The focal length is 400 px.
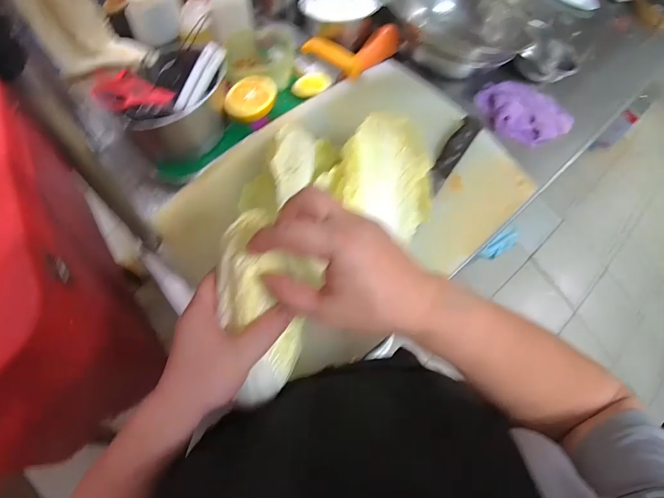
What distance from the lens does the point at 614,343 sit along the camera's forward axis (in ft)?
4.19

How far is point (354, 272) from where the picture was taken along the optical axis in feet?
0.88

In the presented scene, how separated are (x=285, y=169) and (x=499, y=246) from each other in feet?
2.75

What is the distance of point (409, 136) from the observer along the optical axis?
481 mm

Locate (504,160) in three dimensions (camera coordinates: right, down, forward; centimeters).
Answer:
(29.1, -15.8, 61.8)

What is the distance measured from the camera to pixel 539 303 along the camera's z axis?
1.33 m

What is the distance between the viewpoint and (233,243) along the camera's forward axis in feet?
1.07

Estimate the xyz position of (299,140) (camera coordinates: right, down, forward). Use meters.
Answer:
(-0.042, -0.139, 0.490)

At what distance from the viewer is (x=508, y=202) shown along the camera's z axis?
2.010 feet

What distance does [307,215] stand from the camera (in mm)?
295

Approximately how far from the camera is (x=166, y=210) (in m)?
0.53

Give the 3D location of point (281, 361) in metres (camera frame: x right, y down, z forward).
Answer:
(-0.045, 0.097, 0.334)

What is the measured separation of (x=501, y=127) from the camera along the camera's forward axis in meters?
0.62

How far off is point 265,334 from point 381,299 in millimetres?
100
